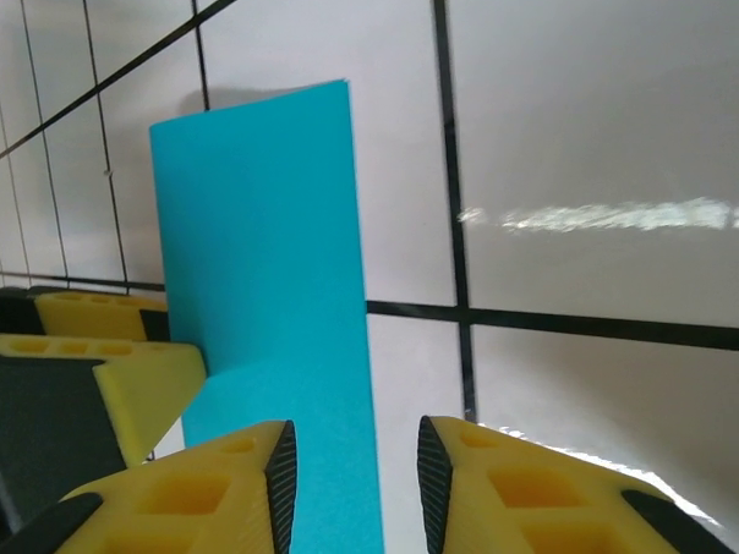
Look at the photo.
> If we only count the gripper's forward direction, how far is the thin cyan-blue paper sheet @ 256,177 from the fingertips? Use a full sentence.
The along-axis distance from the fingertips to the thin cyan-blue paper sheet @ 256,177 works out to 3 inches.
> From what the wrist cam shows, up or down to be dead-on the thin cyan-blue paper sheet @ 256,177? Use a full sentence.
For the fingers to point right at the thin cyan-blue paper sheet @ 256,177, the wrist-cam view says move up.
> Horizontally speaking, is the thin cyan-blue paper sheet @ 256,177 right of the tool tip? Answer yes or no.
no
